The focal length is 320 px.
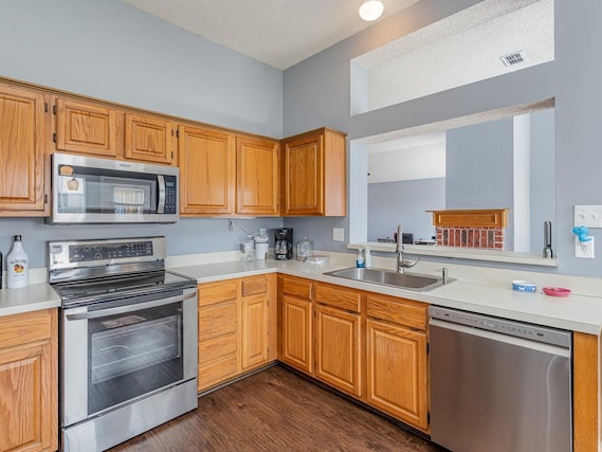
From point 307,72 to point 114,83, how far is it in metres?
1.85

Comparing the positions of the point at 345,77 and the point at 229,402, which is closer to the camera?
the point at 229,402

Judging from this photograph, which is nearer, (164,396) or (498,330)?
(498,330)

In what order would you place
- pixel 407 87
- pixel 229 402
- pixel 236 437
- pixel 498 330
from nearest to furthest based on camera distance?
pixel 498 330
pixel 236 437
pixel 229 402
pixel 407 87

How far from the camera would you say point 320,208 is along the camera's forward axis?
284cm

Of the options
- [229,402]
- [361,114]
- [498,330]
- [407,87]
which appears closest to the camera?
[498,330]

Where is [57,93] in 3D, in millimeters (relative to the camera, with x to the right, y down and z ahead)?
(-1494, -811, 1932)

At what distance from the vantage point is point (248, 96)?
3351 millimetres

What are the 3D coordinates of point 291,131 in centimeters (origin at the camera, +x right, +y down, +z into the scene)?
(-11, -106, 356)

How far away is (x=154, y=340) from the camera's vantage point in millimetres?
2039

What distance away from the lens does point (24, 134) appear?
5.98 feet

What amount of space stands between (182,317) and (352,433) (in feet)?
4.36

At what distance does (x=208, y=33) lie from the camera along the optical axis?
115 inches

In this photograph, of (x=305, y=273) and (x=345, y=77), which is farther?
(x=345, y=77)

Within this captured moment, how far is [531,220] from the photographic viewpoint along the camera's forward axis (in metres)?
5.18

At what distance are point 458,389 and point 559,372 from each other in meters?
0.48

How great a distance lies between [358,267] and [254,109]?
2.01m

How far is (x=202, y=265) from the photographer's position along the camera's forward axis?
293 centimetres

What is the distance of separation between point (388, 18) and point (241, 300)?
2.63 m

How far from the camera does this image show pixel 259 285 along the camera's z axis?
2698 millimetres

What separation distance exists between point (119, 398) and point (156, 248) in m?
1.08

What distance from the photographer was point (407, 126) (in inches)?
101

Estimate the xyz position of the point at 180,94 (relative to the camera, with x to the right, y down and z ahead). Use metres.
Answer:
(-1.09, -1.19, 2.86)
